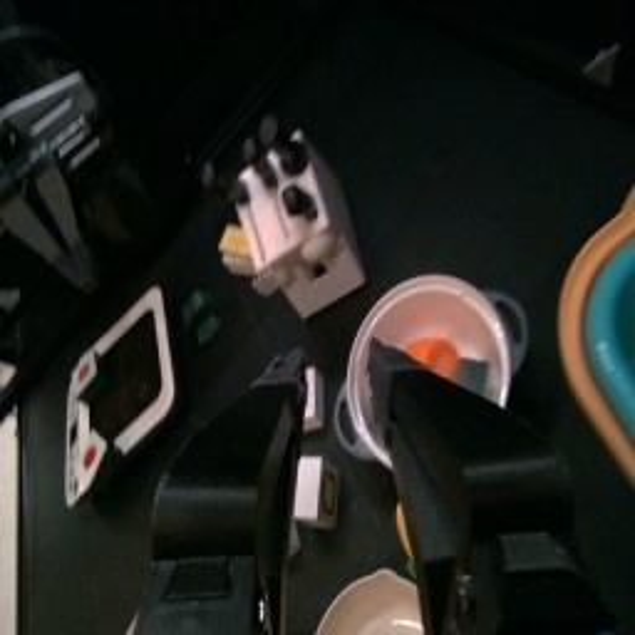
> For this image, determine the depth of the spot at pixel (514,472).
7.3 cm
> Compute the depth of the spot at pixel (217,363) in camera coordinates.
46.4 cm
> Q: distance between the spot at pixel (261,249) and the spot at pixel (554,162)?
27.8 cm
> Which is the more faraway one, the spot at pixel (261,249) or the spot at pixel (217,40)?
The spot at pixel (217,40)
